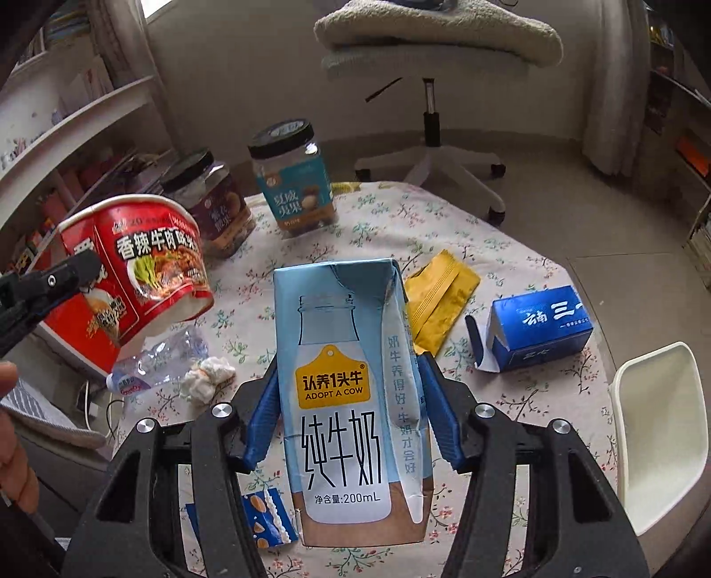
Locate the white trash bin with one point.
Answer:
(658,427)

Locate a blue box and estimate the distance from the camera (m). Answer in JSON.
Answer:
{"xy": [538, 327], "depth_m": 0.212}

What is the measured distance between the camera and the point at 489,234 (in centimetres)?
39.7

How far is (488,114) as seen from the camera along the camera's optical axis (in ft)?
3.164

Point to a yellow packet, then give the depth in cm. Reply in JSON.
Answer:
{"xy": [438, 302], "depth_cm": 27.5}

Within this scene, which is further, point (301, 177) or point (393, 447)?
point (301, 177)

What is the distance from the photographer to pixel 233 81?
2.800ft

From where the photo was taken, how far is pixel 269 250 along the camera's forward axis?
397 millimetres

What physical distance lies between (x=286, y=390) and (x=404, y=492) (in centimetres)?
5.9

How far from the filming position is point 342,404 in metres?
0.093

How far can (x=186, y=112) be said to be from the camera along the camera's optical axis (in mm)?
920

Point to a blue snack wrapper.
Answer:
(262, 520)

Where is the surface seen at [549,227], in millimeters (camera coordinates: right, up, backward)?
(613, 201, -696)

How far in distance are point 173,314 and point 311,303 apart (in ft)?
0.347

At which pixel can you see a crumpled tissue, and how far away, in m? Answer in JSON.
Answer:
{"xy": [207, 377], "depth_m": 0.257}

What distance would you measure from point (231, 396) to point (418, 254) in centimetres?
28.4

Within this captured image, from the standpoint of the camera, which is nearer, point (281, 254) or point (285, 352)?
point (285, 352)

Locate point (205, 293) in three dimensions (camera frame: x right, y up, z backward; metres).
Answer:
(-0.104, -0.002, -0.169)

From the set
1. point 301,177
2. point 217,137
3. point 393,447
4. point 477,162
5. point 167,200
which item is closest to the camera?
point 393,447

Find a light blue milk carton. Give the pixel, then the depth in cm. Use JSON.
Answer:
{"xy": [347, 392], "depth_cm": 9.4}

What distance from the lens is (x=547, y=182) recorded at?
2.761 ft

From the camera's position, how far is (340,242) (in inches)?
15.11

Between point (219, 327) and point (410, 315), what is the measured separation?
243 millimetres
